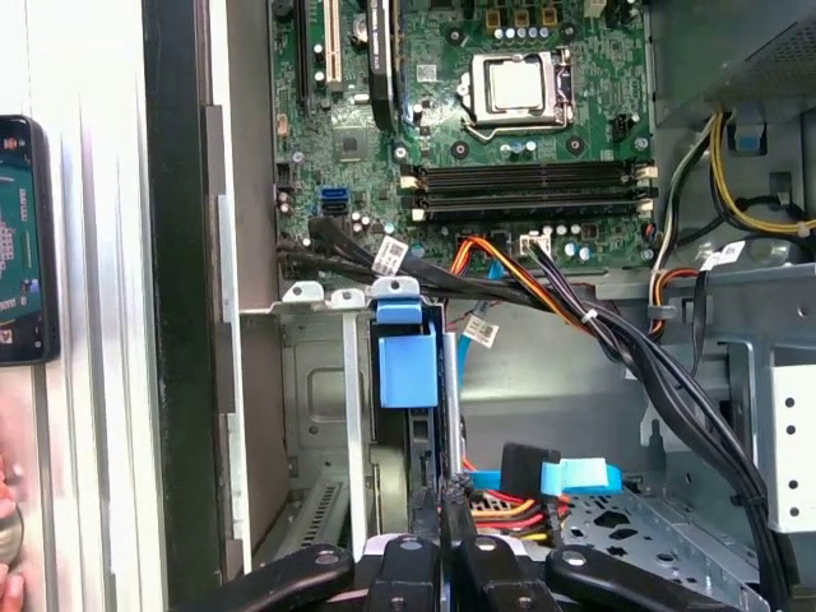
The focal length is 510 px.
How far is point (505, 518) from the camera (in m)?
0.186
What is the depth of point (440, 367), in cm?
19.4
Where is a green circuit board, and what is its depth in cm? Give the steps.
Location: (313, 137)
Edges: (276, 136), (649, 136)
Apparent size = 649 - 276 = 373 px
True size ≈ 24.4 cm
Depth = focal length * true size / apparent size = 510 * 24.4 / 373 = 33.4 cm
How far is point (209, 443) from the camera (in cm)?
16.9
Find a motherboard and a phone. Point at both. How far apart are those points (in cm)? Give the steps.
Motherboard: pixel (440, 121), depth ≈ 32.7 cm
Phone: pixel (29, 328), depth ≈ 33.3 cm
Offset across the image ≈ 30.5 cm
Depth offset = 33.3 - 32.7 = 0.6 cm
Total distance = sqrt(offset across the image^2 + depth offset^2) = sqrt(30.5^2 + 0.6^2) = 30.5 cm
